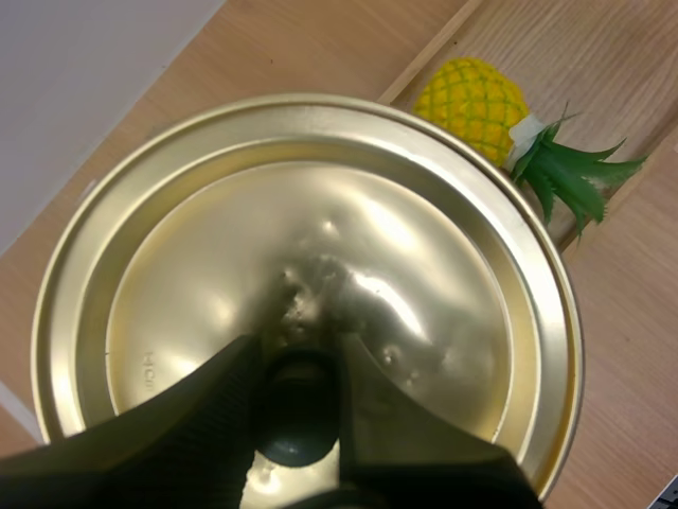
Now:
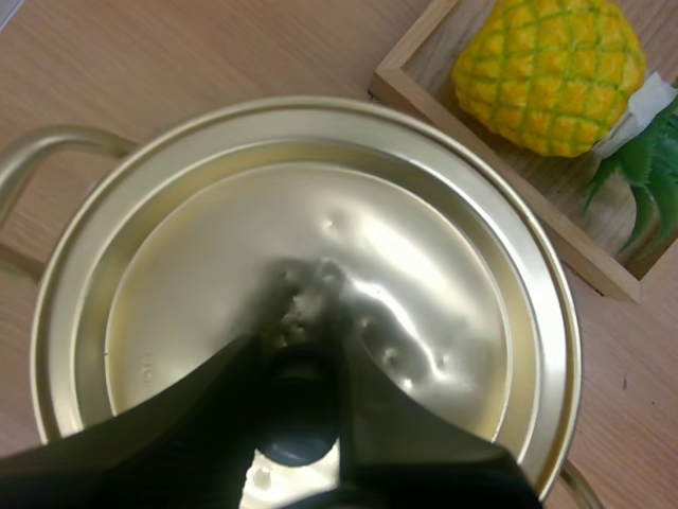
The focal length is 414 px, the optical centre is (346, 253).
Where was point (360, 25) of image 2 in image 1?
[357, 92]
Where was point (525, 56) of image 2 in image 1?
[442, 106]
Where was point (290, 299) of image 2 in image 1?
moved
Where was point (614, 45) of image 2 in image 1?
[497, 99]
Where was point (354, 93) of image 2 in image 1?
hidden
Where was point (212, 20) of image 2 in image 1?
[262, 91]
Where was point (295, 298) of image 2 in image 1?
moved
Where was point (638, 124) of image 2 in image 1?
[522, 147]
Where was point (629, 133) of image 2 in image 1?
[519, 153]
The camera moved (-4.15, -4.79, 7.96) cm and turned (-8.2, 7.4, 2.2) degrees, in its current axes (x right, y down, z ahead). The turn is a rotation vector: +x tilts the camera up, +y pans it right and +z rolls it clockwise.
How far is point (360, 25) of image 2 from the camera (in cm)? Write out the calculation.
In image 1: (357, 92)
Lens distortion: small
With the camera's turn undone = (357, 92) rotated by (8.2, -7.4, -2.2) degrees = (294, 19)
Shift in x = 294 - 360 = -66 px
Pixels from centre = 294 - 346 = -52 px
Depth = (focal length * move right - pixels from centre * move ahead) / shift = (414 * (-4.15) - (-52) * 7.96) / (-66) = (-1718.1 - (-413.92)) / (-66) = -1304.18 / (-66) = 19.8 cm
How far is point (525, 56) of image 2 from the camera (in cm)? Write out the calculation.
In image 1: (442, 106)
Lens distortion: small
With the camera's turn undone = (442, 106) rotated by (8.2, -7.4, -2.2) degrees = (384, 36)
Shift in x = 384 - 525 = -141 px
Pixels from centre = 384 - 346 = 38 px
Depth = (focal length * move right - pixels from centre * move ahead) / shift = (414 * (-4.15) - 38 * 7.96) / (-141) = (-1718.1 - 302.48) / (-141) = -2020.58 / (-141) = 14.3 cm
